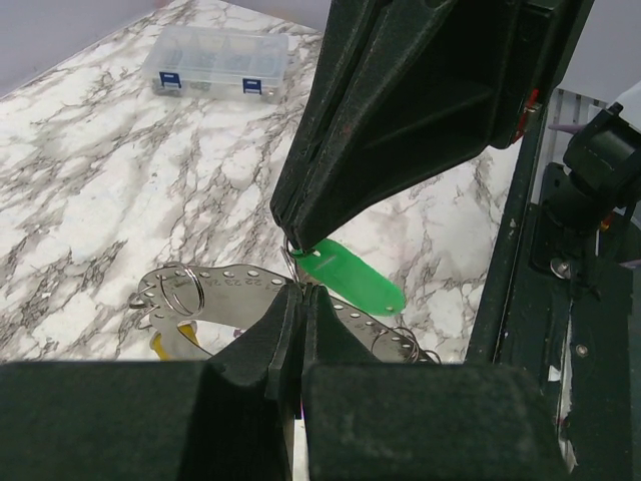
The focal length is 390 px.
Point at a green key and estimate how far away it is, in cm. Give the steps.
Position in the image: (351, 278)
Edges: (338, 294), (361, 260)
Size in pixels = sqrt((361 - 338)^2 + (294 - 260)^2) = 41 px
Actual size ≈ 1.7 cm
Distance from the camera = focal length * actual size / size in pixels = 390 * 1.7 / 41 = 16.2 cm
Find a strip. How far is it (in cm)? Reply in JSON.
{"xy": [225, 295], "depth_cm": 15.2}
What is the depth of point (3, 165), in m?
0.482
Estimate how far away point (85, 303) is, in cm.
38.5
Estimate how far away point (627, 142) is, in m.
0.377
